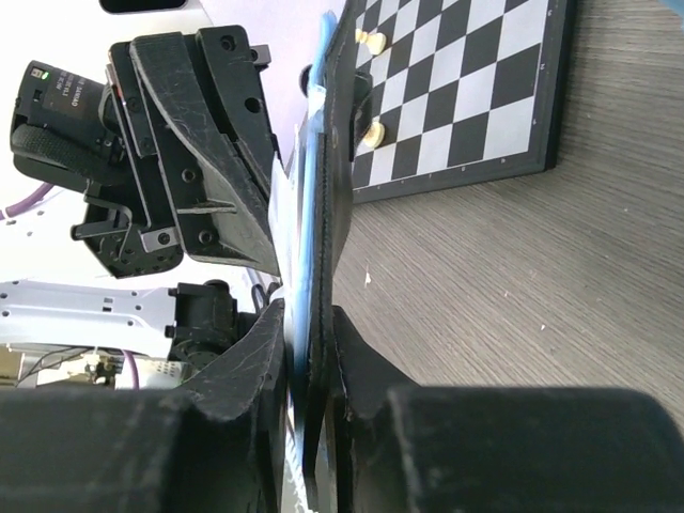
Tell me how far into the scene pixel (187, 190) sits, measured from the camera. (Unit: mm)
It's 212 millimeters away.

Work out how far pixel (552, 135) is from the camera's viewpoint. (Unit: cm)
Depth: 28.1 centimeters.

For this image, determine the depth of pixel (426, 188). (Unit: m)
Roughly 0.365 meters from the viewpoint.

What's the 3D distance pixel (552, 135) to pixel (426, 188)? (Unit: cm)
It's about 10.4 centimeters.

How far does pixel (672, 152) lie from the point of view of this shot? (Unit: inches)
9.3 inches.

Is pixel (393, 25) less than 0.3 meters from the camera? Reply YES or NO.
NO

